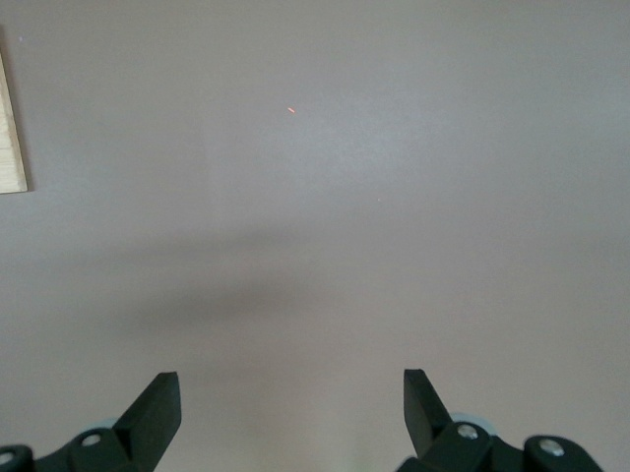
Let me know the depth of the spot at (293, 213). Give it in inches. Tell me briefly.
From where the picture was taken, the spot at (293, 213) is about 24.0in away.
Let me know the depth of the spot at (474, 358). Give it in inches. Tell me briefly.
From where the picture was taken, the spot at (474, 358) is about 25.9in away.
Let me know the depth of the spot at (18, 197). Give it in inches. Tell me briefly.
From where the picture was taken, the spot at (18, 197) is about 22.9in away.
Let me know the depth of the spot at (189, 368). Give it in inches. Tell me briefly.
From where the picture was taken, the spot at (189, 368) is about 25.0in away.
